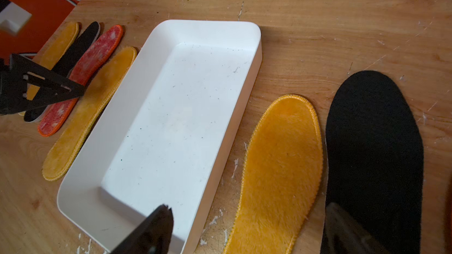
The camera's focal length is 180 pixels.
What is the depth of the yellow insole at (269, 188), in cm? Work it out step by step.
Physical size ≈ 7.4 cm
Endpoints: (242, 181), (313, 200)
Apparent size = sqrt((313 - 242)^2 + (200 - 181)^2) = 73 px
Distance from the camera = focal length * physical size / apparent size = 180 * 7.4 / 73 = 18.2 cm
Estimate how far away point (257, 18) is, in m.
0.294
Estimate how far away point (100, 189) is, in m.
0.248
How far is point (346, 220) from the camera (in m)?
0.079
